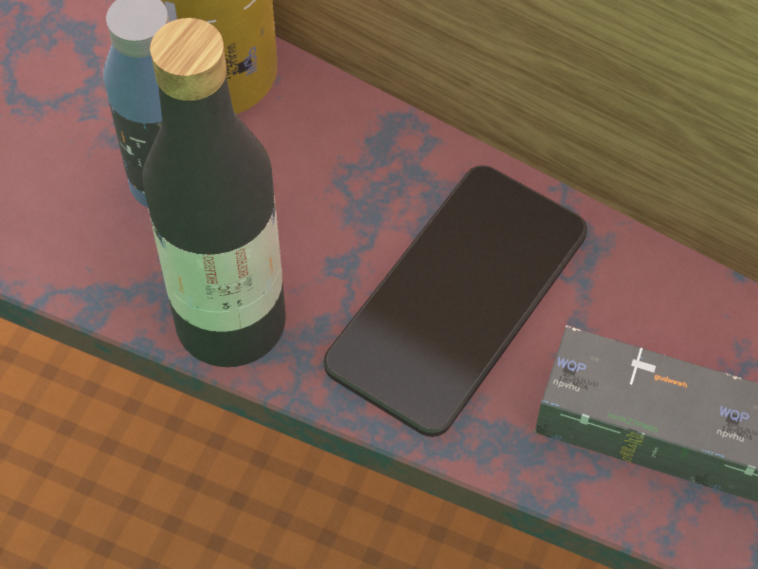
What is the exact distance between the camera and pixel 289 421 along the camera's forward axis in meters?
0.821

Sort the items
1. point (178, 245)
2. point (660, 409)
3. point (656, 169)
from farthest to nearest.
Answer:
point (656, 169) → point (660, 409) → point (178, 245)

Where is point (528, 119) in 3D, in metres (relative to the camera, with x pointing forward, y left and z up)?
(0.858, -0.082, 0.091)

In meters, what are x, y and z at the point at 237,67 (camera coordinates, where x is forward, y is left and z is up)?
(0.869, 0.079, 0.121)

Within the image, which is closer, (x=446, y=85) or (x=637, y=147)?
(x=637, y=147)

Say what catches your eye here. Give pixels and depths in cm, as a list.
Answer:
- bottle (211, 205): 70.0 cm

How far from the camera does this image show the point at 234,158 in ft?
2.270

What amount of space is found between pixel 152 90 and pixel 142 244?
0.364ft

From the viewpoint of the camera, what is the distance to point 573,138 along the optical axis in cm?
84.9

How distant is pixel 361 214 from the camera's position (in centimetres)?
87.6

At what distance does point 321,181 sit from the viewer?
887 mm

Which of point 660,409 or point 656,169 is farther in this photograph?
point 656,169

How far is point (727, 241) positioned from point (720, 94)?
11.4 centimetres

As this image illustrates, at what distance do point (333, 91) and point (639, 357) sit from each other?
0.833ft

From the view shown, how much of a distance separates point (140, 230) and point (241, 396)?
0.388 feet

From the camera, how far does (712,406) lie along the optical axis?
2.548ft

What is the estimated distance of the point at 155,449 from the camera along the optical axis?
1541mm

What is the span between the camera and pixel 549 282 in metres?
0.846
